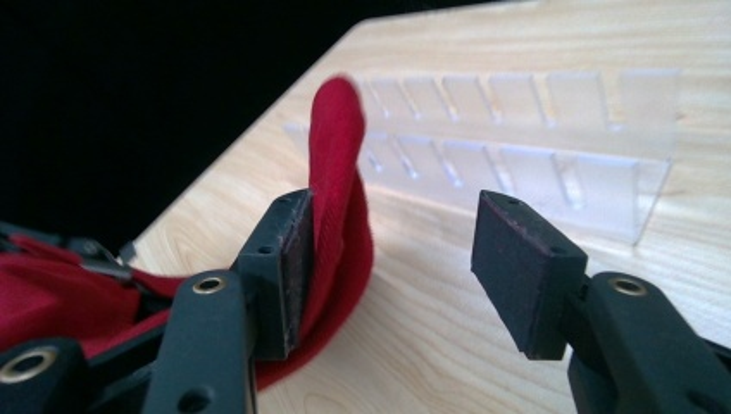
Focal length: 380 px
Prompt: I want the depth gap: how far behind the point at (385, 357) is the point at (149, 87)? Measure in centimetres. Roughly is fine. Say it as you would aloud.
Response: Fifty-four centimetres.

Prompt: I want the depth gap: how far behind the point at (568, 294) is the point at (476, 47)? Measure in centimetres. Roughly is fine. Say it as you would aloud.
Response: Thirty-four centimetres.

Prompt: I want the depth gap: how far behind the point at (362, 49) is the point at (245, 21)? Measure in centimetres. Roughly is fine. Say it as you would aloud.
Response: Twenty-seven centimetres.

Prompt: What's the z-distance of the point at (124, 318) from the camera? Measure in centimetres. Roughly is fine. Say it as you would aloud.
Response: Seventeen centimetres.

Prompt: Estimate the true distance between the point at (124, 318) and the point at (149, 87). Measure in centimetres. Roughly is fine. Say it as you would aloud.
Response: Seventy-six centimetres.

